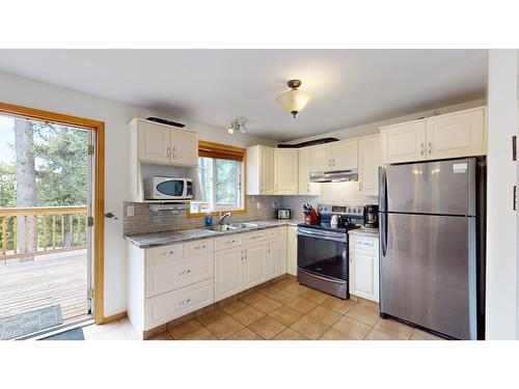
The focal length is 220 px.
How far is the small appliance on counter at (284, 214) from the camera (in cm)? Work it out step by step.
Edges: (276, 213), (291, 213)
Physical span ≈ 26.7 cm
Span in the image = 291 - 276 = 15 px
Distance = focal length · physical span / span in the image = 220 · 26.7 / 15 = 391.6 cm
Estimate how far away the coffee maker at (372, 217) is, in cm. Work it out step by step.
Edges: (371, 204), (370, 228)
Physical span ≈ 30.8 cm
Span in the image = √((371 - 370)² + (228 - 204)²) = 24 px
Distance = focal length · physical span / span in the image = 220 · 30.8 / 24 = 282.3 cm
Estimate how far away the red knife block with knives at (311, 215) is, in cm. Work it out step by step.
Edges: (310, 204), (310, 224)
Physical span ≈ 31.1 cm
Span in the image = 224 - 204 = 20 px
Distance = focal length · physical span / span in the image = 220 · 31.1 / 20 = 342.1 cm
